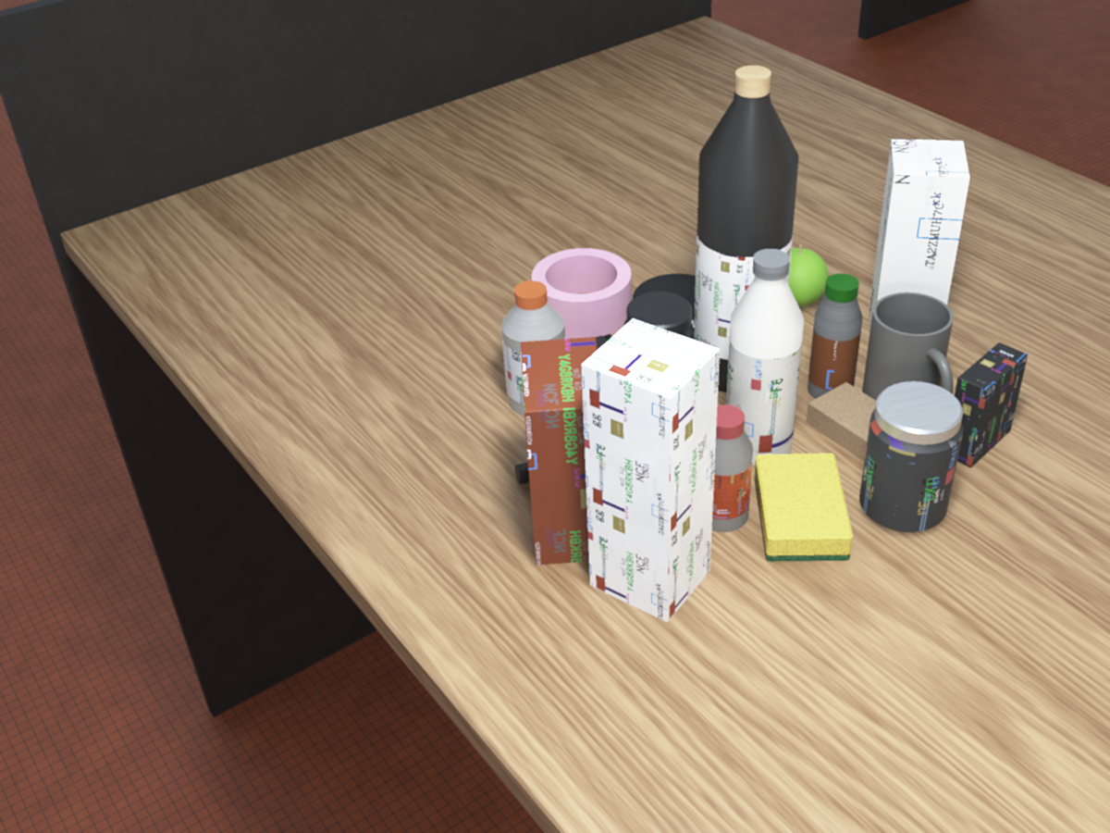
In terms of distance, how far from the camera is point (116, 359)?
66.11 inches

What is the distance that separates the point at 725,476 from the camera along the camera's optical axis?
3.440ft

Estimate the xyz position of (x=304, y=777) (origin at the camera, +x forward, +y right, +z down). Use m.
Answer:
(2.019, -0.398, 0.574)

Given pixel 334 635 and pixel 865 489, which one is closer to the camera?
pixel 865 489

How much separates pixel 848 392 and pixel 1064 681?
0.345 meters

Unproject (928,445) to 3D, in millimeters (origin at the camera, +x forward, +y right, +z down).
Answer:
(1017, 299, 23)

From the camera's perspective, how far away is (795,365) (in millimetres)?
1097

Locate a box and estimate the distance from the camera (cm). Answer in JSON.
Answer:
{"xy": [557, 446], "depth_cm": 98.8}

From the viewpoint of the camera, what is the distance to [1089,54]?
403.0cm

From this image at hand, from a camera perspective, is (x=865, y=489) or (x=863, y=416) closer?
(x=865, y=489)

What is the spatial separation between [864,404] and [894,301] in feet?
0.328

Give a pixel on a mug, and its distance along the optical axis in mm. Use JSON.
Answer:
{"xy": [908, 350], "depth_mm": 1130}

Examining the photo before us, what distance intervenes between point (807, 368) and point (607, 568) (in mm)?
365

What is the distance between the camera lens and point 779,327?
3.495 feet

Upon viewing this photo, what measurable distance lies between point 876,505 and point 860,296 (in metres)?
0.359

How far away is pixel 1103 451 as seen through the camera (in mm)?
1149

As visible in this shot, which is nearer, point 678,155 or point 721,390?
point 721,390

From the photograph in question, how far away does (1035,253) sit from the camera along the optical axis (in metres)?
1.414

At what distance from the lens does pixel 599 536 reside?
1002mm
